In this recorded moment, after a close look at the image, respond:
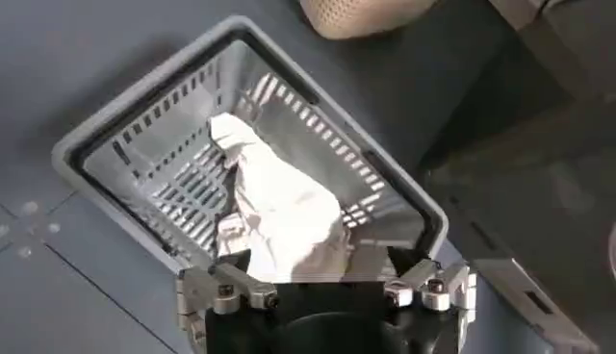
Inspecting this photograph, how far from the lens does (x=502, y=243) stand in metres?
0.64

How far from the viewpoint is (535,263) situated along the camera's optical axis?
0.61 meters

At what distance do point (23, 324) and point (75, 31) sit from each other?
0.51 metres

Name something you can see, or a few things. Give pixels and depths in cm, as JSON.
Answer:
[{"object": "grey basket", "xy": [96, 135], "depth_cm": 35.6}]

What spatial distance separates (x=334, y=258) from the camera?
0.57m

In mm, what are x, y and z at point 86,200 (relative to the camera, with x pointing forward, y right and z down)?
(534, -377, 33)

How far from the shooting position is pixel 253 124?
1.964ft

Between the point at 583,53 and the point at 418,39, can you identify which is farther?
the point at 418,39

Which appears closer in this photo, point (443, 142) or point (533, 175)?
point (533, 175)

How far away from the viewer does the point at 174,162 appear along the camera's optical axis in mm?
554

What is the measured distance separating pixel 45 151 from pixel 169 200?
8.48 inches

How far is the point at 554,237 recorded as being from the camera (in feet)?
1.78

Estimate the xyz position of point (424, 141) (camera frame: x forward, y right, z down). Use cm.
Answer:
(79.7, 29.1, -9.9)

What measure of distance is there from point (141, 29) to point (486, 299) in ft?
3.15

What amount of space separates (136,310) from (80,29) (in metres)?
0.53

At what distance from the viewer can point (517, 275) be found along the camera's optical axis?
668 mm

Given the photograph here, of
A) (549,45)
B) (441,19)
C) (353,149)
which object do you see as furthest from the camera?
(441,19)

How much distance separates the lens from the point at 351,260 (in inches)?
22.52
